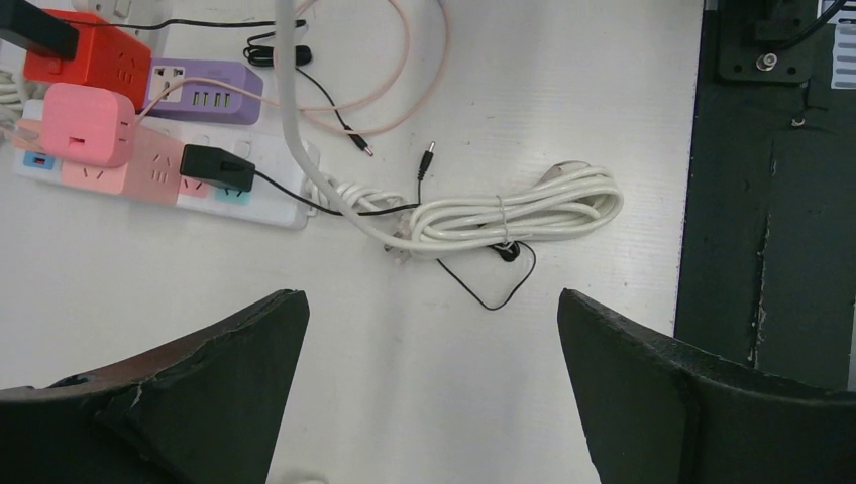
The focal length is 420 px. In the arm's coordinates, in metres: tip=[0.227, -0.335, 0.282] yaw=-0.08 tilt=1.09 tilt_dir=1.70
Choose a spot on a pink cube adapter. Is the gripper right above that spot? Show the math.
Pink cube adapter: pixel (89, 123)
Spot straight below the gripper: (507, 303)
Gap right in the picture ~ -0.294 m
Gap up in the picture ~ 0.139 m
Picture right, in the arm's axes = (cos(yaw), sin(yaw)) = (cos(-0.08), sin(-0.08)) = (0.997, -0.080)
Picture up, in the arm's axes = (-sin(yaw), cos(yaw)) = (0.080, 0.997)
Move = gap right * picture right + gap up * picture up = -0.294 * (0.997, -0.080) + 0.139 * (0.080, 0.997) = (-0.282, 0.162) m
Target = tip + move = (0.227, -0.335) + (-0.282, 0.162) = (-0.055, -0.173) m
Distance to move = sqrt((-0.282)**2 + 0.162**2) = 0.325 m
Lined up (within 0.02 m)? 0.325 >= 0.02, so no
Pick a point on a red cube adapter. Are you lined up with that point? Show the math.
Red cube adapter: pixel (95, 55)
Spot straight below the gripper: (507, 303)
Gap right in the picture ~ -0.323 m
Gap up in the picture ~ 0.215 m
Picture right, in the arm's axes = (cos(yaw), sin(yaw)) = (cos(-0.08), sin(-0.08)) = (0.997, -0.080)
Picture up, in the arm's axes = (-sin(yaw), cos(yaw)) = (0.080, 0.997)
Move = gap right * picture right + gap up * picture up = -0.323 * (0.997, -0.080) + 0.215 * (0.080, 0.997) = (-0.305, 0.240) m
Target = tip + move = (0.227, -0.335) + (-0.305, 0.240) = (-0.078, -0.095) m
Distance to move = sqrt((-0.305)**2 + 0.240**2) = 0.388 m
Lined up (within 0.02 m)? 0.388 >= 0.02, so no
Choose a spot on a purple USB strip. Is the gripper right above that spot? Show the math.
Purple USB strip: pixel (206, 90)
Spot straight below the gripper: (507, 303)
Gap right in the picture ~ -0.273 m
Gap up in the picture ~ 0.210 m
Picture right, in the arm's axes = (cos(yaw), sin(yaw)) = (cos(-0.08), sin(-0.08)) = (0.997, -0.080)
Picture up, in the arm's axes = (-sin(yaw), cos(yaw)) = (0.080, 0.997)
Move = gap right * picture right + gap up * picture up = -0.273 * (0.997, -0.080) + 0.210 * (0.080, 0.997) = (-0.255, 0.231) m
Target = tip + move = (0.227, -0.335) + (-0.255, 0.231) = (-0.028, -0.104) m
Distance to move = sqrt((-0.255)**2 + 0.231**2) = 0.344 m
Lined up (within 0.02 m)? 0.344 >= 0.02, so no
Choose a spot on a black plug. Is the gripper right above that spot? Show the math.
Black plug: pixel (215, 166)
Spot straight below the gripper: (507, 303)
Gap right in the picture ~ -0.217 m
Gap up in the picture ~ 0.111 m
Picture right, in the arm's axes = (cos(yaw), sin(yaw)) = (cos(-0.08), sin(-0.08)) = (0.997, -0.080)
Picture up, in the arm's axes = (-sin(yaw), cos(yaw)) = (0.080, 0.997)
Move = gap right * picture right + gap up * picture up = -0.217 * (0.997, -0.080) + 0.111 * (0.080, 0.997) = (-0.207, 0.128) m
Target = tip + move = (0.227, -0.335) + (-0.207, 0.128) = (0.020, -0.207) m
Distance to move = sqrt((-0.207)**2 + 0.128**2) = 0.243 m
Lined up (within 0.02 m)? 0.243 >= 0.02, so no
